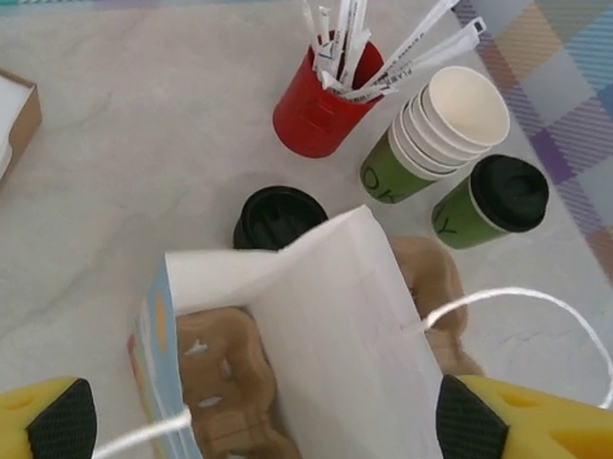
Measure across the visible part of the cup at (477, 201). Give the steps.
True size ≈ 12.6 cm
Opposite edges: (431, 214), (547, 183)
Apparent size = √((547 − 431)² + (214 − 183)²) = 120 px
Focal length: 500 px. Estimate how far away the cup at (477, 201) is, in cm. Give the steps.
Distance from the camera = focal length × true size / apparent size = 500 × 12.6 / 120 = 52.5 cm
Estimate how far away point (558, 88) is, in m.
0.748
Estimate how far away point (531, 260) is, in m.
0.641
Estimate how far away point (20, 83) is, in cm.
46.0
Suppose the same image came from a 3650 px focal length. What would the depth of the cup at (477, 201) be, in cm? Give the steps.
Distance from the camera = focal length × true size / apparent size = 3650 × 12.6 / 120 = 383.2 cm
